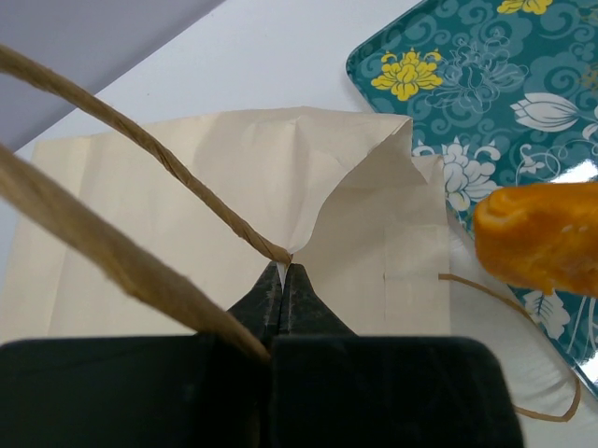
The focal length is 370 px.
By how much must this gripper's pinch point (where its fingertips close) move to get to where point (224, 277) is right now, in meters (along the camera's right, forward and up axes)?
(-0.067, 0.197, -0.030)

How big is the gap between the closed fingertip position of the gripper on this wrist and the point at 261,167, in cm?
17.9

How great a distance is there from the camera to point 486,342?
283 millimetres

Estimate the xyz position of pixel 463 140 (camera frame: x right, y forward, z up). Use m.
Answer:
(0.142, 0.318, 0.078)

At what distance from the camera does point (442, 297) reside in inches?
11.51

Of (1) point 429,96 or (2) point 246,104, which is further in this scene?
(2) point 246,104

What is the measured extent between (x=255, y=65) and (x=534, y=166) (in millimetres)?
294

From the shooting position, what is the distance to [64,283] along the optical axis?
401mm

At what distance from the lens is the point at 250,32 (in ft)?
1.36

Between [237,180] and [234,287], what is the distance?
0.10 metres

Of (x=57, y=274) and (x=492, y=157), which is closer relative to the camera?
(x=492, y=157)

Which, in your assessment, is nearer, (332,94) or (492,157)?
(492,157)

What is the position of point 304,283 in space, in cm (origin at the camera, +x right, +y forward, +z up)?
(0.1, 11.8, -1.7)

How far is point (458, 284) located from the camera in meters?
0.30

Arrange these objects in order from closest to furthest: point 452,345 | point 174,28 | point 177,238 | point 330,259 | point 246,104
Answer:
point 452,345 → point 330,259 → point 177,238 → point 246,104 → point 174,28

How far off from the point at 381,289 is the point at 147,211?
0.26 meters

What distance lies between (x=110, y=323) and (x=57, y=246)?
126mm

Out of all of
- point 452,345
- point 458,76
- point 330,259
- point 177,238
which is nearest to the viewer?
point 452,345

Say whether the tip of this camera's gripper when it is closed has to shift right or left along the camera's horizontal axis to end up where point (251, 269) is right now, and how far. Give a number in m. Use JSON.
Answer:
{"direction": "left", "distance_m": 0.041}

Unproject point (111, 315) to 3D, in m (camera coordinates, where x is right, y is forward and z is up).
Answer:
(-0.193, 0.368, -0.088)

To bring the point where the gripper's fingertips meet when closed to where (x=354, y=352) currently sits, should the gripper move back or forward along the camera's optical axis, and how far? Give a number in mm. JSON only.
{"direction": "back", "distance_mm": 116}

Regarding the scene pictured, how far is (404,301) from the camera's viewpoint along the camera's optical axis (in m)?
0.29

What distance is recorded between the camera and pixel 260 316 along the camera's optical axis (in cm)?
9.0

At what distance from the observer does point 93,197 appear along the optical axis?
40.7 cm

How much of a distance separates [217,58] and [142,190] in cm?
17.4

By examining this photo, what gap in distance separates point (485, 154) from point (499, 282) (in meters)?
0.11

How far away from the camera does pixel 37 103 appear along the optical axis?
445 mm
